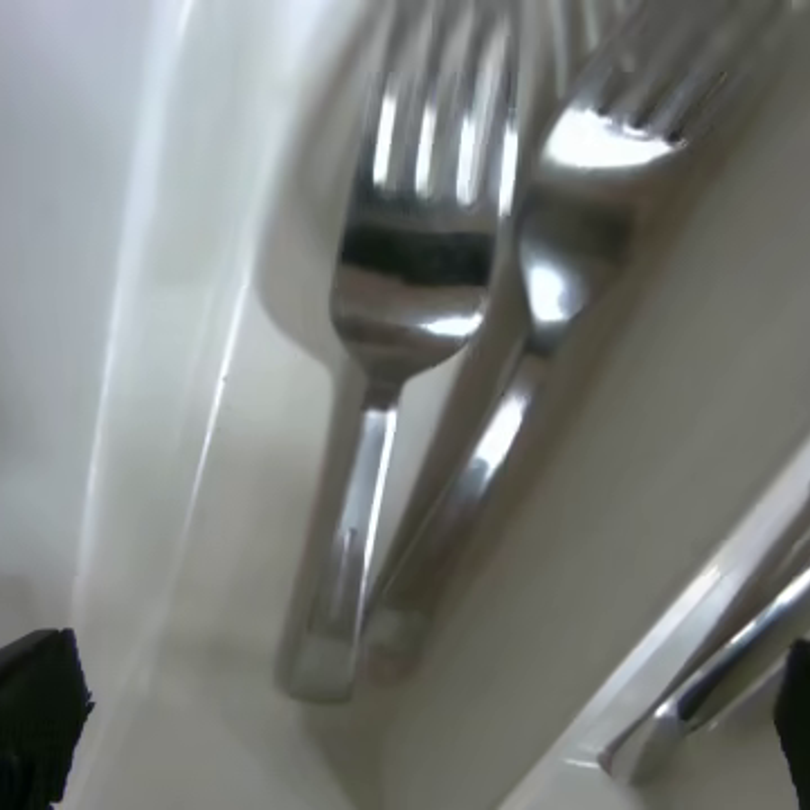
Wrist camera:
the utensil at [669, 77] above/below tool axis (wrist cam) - 7 cm up
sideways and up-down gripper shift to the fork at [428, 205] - 0 cm to the right, 5 cm up
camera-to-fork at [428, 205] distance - 12 cm
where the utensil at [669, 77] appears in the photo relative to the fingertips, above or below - above
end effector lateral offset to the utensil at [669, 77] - 4 cm to the right
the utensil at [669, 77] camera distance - 12 cm
